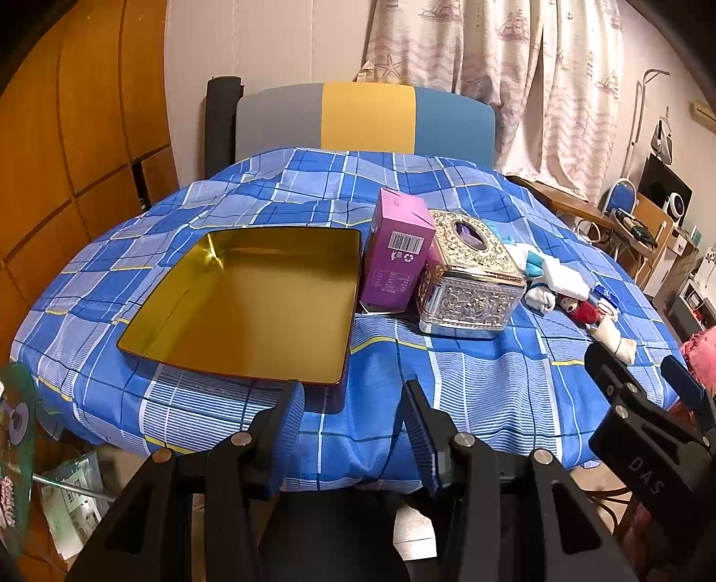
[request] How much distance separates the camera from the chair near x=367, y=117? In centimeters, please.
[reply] 88.8 centimetres
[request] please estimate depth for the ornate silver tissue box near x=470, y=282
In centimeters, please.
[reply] 26.7 centimetres
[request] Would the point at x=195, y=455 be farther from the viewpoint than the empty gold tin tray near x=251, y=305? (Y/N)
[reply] N
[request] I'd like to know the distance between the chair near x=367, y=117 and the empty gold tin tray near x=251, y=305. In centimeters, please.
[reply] 95.0 centimetres
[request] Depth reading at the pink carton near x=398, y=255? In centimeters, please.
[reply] 28.7 centimetres
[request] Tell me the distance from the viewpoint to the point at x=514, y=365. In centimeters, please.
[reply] 27.8 centimetres
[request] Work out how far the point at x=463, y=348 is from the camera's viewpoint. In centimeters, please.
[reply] 31.0 centimetres
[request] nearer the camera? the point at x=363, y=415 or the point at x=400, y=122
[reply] The point at x=363, y=415
